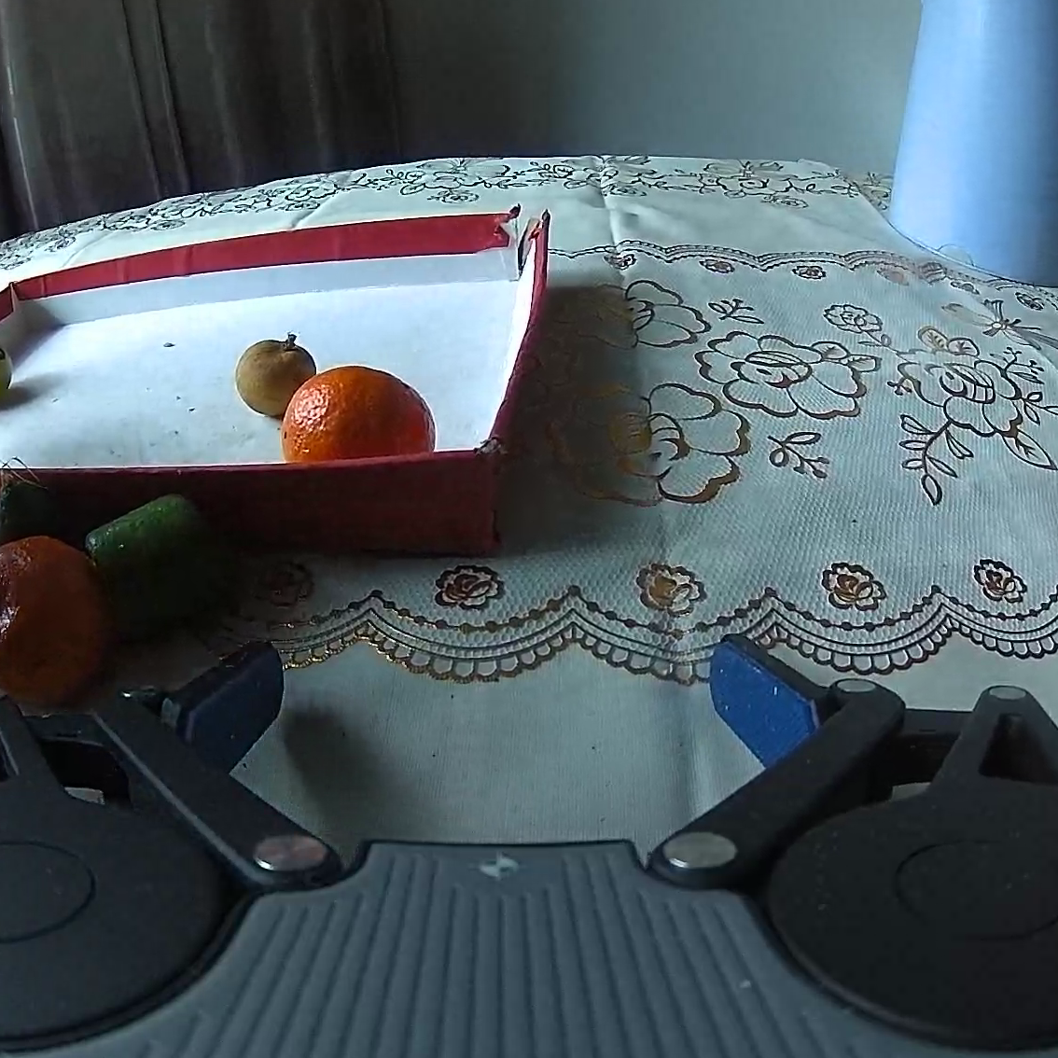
Would the left-right distance between the green fruit @ <146, 550> and the orange @ <360, 417> start shrinking if the green fruit @ <146, 550> rolled toward the right of the picture?
yes

Suppose the robot is aiming for the orange @ <360, 417> but is positioned above the green fruit @ <146, 550> by mistake. To fix this, should it move left or right?
right

Imagine looking back at the camera from the far side of the scene. Would the brown longan be on your left or right compared to the blue electric kettle?
right

To crop this photo so the blue electric kettle stays in but the brown longan is cut off, which side should I trim from, left or right?
left

If objects in the photo were listed from top to bottom, which of the blue electric kettle or the green fruit @ <146, 550> would come later?
the green fruit

If a cord tied at the lens exactly reached the green fruit @ <146, 550>, would it be too short for the brown longan?
yes

